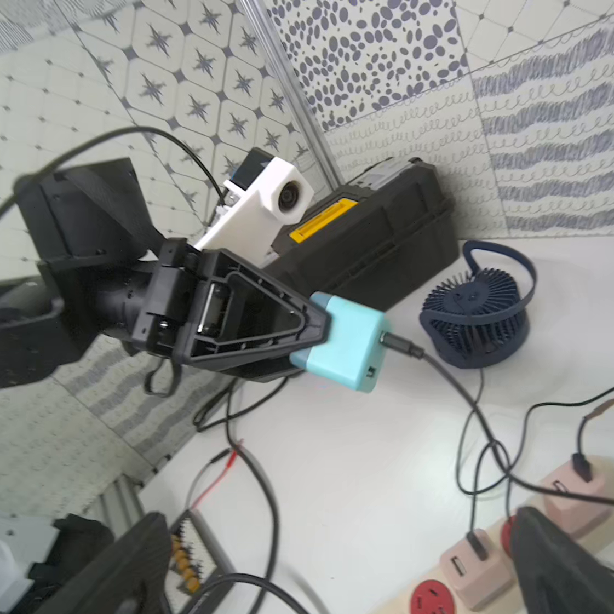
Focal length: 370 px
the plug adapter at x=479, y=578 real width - 4.8 cm
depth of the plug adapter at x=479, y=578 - 28.5 cm
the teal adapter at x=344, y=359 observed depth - 18.8 cm
